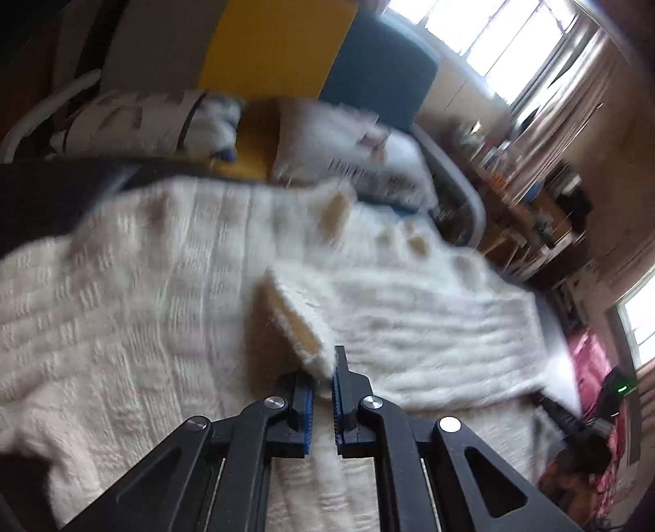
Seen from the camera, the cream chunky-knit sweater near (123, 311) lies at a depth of 3.7 in.
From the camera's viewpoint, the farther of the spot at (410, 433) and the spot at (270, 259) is the spot at (270, 259).
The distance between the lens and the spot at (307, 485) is 3.6 in.
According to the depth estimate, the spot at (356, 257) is 7.2 in from the camera.
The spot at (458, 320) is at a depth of 7.8 in.
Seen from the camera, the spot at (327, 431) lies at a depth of 4.3 in.
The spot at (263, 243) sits 6.1 in from the camera.
